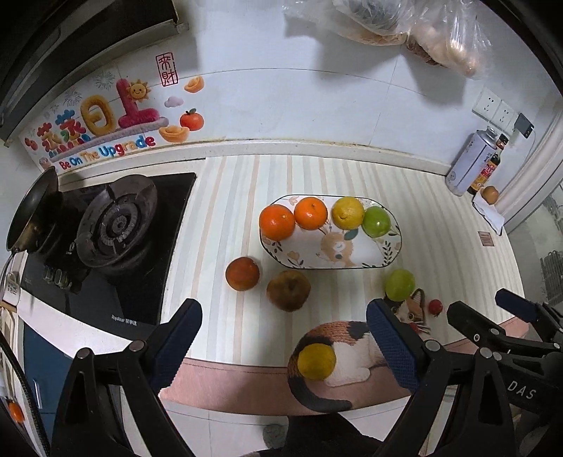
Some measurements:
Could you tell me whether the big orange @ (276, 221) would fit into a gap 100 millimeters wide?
Yes

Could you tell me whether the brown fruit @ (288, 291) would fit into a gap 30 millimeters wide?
No

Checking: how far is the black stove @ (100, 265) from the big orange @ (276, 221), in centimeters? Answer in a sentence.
Taking depth into account, the black stove @ (100, 265) and the big orange @ (276, 221) are 36.5 centimeters apart.

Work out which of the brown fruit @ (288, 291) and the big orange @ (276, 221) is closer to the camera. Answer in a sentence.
Between the brown fruit @ (288, 291) and the big orange @ (276, 221), the one more in the foreground is the brown fruit.

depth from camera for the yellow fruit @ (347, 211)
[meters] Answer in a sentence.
Measured from the camera, the yellow fruit @ (347, 211) is 0.369 meters away.

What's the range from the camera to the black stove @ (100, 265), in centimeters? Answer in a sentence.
From the lens, the black stove @ (100, 265) is about 31.4 centimeters away.

